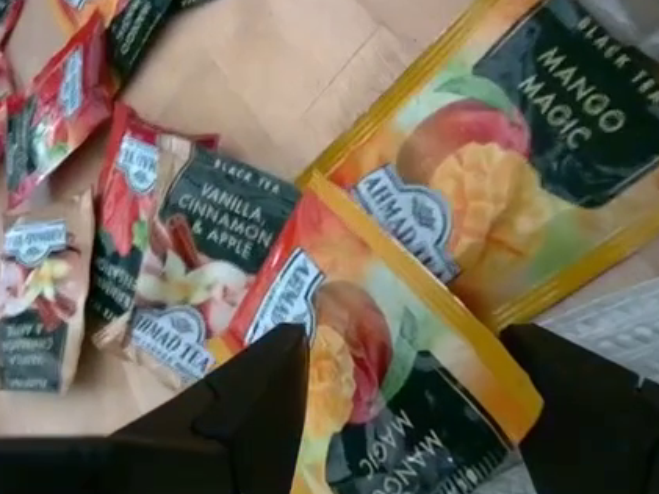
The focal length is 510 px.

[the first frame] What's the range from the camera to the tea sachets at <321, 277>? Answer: around 12.0 cm
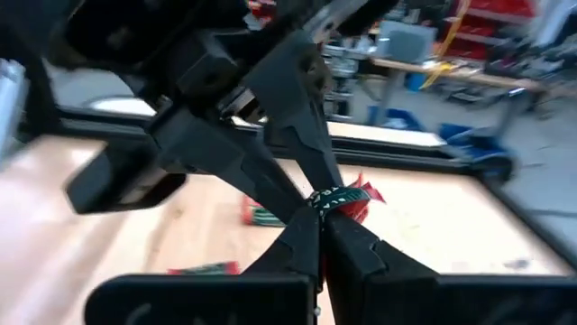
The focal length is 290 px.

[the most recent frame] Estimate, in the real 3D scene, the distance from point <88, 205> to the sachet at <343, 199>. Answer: around 12.6 cm
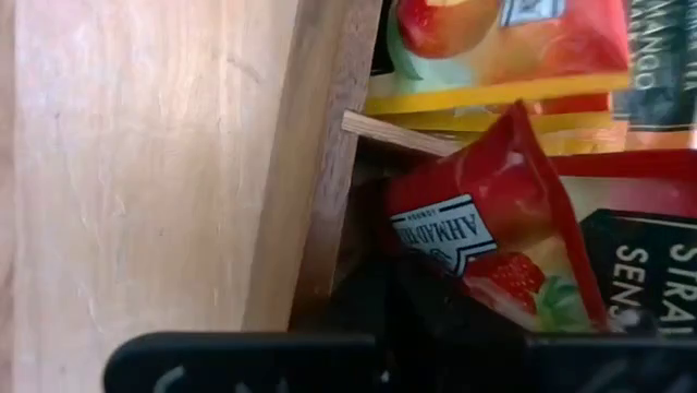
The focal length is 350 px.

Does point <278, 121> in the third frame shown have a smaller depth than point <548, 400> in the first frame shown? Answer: no
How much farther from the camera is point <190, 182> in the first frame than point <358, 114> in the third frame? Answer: 8.2 cm
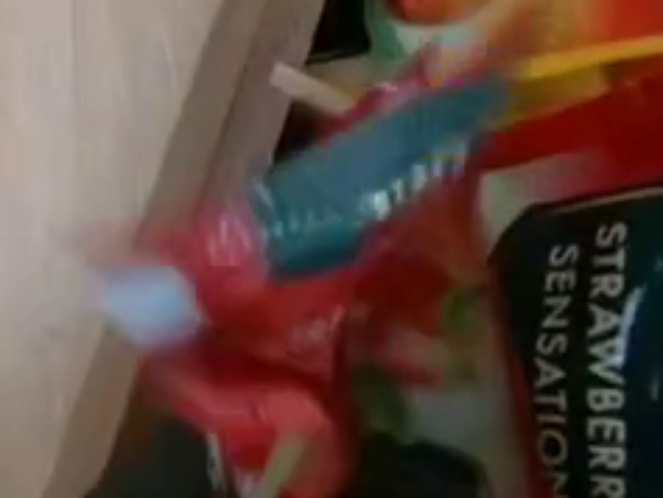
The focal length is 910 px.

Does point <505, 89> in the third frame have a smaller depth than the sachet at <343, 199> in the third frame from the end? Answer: yes
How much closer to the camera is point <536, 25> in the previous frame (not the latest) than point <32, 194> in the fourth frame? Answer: 8.7 cm
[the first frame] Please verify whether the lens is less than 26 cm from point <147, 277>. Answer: yes
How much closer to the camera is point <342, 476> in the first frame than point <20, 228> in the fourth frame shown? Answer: 4.5 cm
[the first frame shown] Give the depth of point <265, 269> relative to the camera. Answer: around 13.3 cm
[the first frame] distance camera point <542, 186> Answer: around 10.4 cm
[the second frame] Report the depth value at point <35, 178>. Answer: around 38.0 cm
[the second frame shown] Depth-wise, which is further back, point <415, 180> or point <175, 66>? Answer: point <415, 180>
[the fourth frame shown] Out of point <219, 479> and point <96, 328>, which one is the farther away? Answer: point <96, 328>
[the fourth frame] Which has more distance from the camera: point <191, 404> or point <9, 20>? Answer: point <9, 20>
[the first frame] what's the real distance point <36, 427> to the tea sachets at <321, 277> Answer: around 15.8 cm
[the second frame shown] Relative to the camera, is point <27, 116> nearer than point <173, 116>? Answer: no
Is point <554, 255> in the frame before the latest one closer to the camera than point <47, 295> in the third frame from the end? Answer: yes
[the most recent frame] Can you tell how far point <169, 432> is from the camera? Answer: around 9.2 cm
